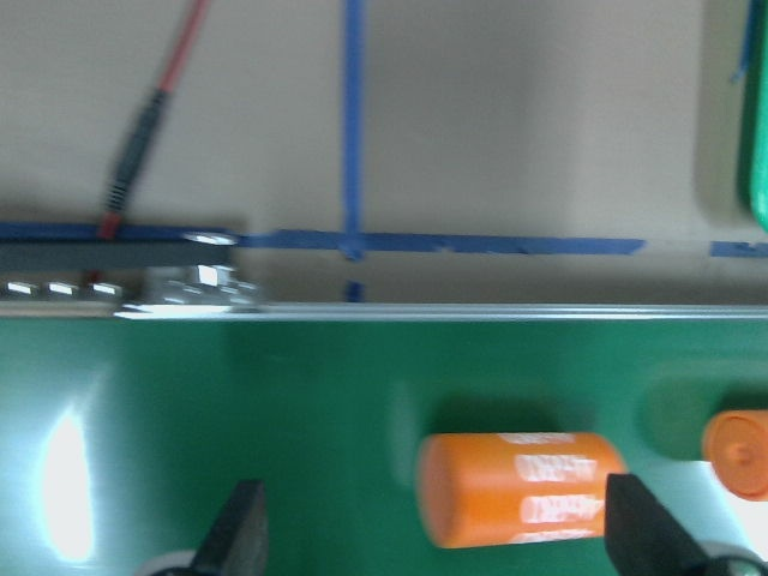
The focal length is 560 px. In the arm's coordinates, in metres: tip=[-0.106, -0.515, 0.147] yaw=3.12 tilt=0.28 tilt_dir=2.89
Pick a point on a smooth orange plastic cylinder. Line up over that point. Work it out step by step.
Smooth orange plastic cylinder: at (492, 489)
Spot straight below the gripper: (363, 389)
Error right in the picture ≈ 0.050 m
Error up in the picture ≈ -0.042 m
Picture right, in the arm's axes = (cos(yaw), sin(yaw)) = (cos(3.12), sin(3.12)) = (-1.000, 0.022)
Picture up, in the arm's axes = (-sin(yaw), cos(yaw)) = (-0.022, -1.000)
Move = error right × picture right + error up × picture up = 0.050 × (-1.000, 0.022) + (-0.042) × (-0.022, -1.000) = (-0.049, 0.043) m
Goal = tip + move = (-0.106, -0.515) + (-0.049, 0.043) = (-0.155, -0.472) m
Length of the move = √((-0.049)² + 0.043²) = 0.065 m
Lined up before the move (within 0.02 m)? 0.065 ≥ 0.02, so no
